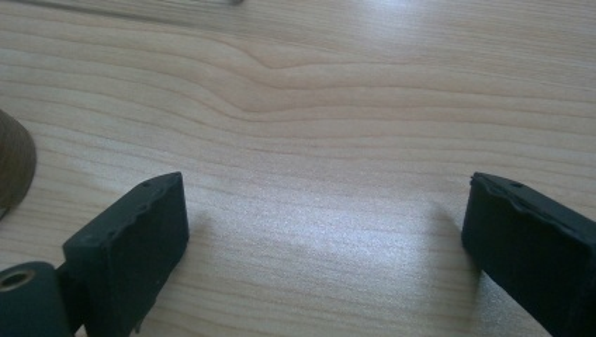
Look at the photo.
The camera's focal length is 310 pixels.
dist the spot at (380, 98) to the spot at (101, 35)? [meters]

About 0.132 m apart.

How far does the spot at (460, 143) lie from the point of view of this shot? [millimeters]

Approximately 115 mm.

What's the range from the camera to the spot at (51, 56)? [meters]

0.137 m, roughly.

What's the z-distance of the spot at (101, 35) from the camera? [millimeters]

143 mm, roughly.

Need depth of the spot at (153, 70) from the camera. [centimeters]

Roughly 13.3 cm.

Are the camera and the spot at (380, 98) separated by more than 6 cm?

yep

